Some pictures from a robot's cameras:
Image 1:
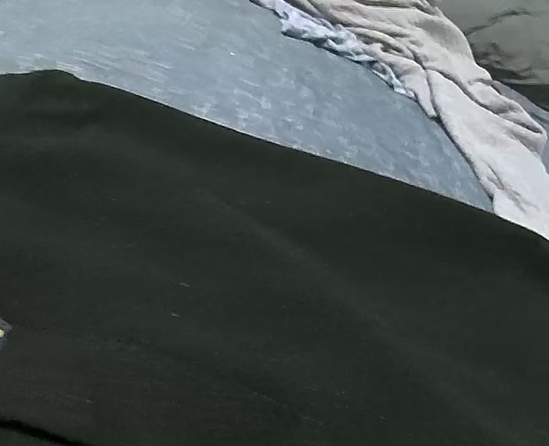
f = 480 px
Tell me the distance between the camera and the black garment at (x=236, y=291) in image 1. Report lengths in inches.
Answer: It's about 6.7 inches away.
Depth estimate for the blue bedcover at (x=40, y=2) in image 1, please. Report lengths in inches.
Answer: 17.0 inches.
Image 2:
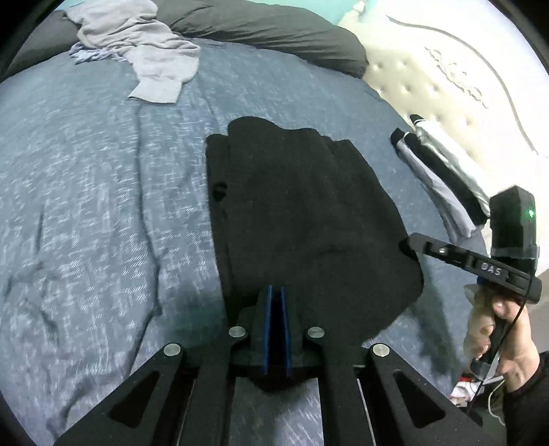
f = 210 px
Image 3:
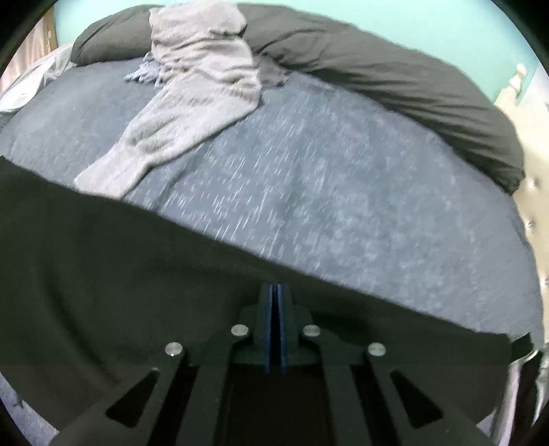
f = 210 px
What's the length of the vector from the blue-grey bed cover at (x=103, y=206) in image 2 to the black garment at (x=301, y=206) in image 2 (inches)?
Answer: I'd say 6.9 inches.
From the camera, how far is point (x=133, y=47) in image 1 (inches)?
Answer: Somewhere near 15.2 inches.
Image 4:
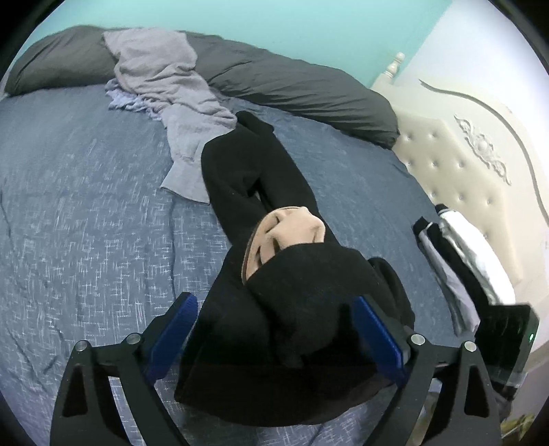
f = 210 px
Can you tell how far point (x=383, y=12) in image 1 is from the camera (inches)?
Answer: I'd say 22.1 inches.
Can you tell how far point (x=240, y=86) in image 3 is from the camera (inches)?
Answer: Point (x=240, y=86) in image 3 sits about 10.5 inches away.
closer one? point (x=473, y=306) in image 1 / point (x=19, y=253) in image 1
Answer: Pretty sure it's point (x=19, y=253) in image 1.
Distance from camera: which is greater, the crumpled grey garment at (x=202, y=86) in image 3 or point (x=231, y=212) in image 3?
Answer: It would be the crumpled grey garment at (x=202, y=86) in image 3.
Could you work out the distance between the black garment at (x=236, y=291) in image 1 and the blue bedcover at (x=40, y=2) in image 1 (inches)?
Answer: My estimate is 17.3 inches.
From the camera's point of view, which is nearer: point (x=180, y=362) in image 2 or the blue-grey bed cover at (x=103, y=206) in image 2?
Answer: Point (x=180, y=362) in image 2 is nearer the lens.
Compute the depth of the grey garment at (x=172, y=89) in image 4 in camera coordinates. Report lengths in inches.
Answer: About 15.4 inches.
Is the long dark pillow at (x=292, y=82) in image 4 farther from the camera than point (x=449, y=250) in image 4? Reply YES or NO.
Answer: YES.
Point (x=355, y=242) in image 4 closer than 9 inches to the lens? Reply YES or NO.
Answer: NO.
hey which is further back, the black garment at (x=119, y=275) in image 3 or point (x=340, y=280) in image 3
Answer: It would be point (x=340, y=280) in image 3.
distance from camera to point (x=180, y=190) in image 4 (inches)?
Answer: Maybe 11.2 inches.
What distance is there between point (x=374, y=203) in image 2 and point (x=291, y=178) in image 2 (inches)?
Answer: Straight line: 4.1 inches.
